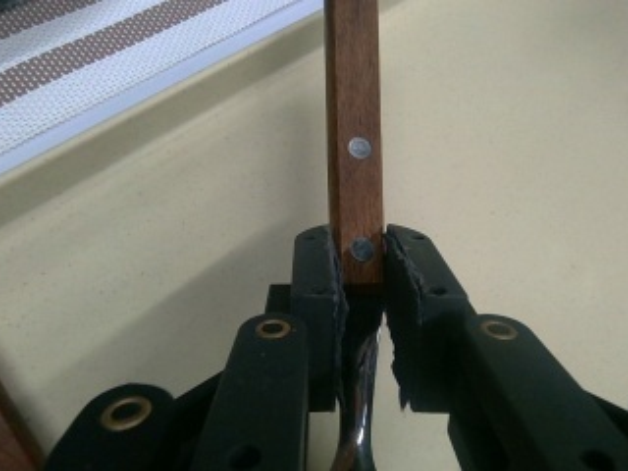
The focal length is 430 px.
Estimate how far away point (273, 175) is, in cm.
14.2
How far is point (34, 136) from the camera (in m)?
0.131
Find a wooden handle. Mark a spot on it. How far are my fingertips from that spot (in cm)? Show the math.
Where the fingertips would meet: at (357, 263), depth ≈ 11.4 cm
Wooden handle: at (352, 22), depth ≈ 9.8 cm
Forward = object depth − fingertip depth = 9.8 − 11.4 = -1.6 cm
Right of the fingertips ≈ -0.3 cm
Down from the fingertips ≈ -5.7 cm
Distance = √(forward² + right² + down²) = √((-1.6)² + (-0.3)² + (-5.7)²) = 5.9 cm
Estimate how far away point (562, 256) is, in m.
0.159
